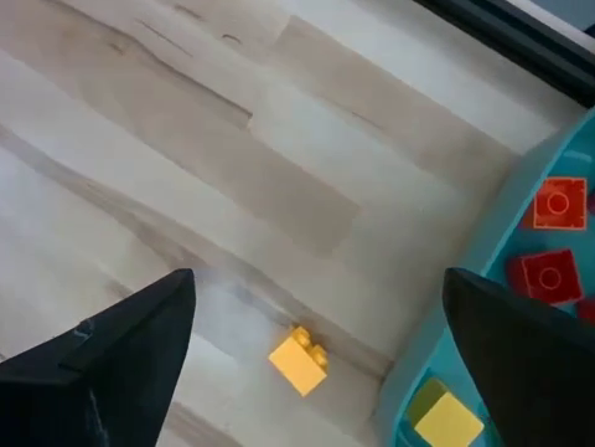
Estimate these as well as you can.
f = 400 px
farther target (the surface at [93, 333], the surface at [141, 113]) - The surface at [141, 113].
the small yellow cube at pixel [298, 355] vs the surface at [528, 391] nearer camera - The surface at [528, 391].
measured depth of the surface at [351, 283] - 271 millimeters.
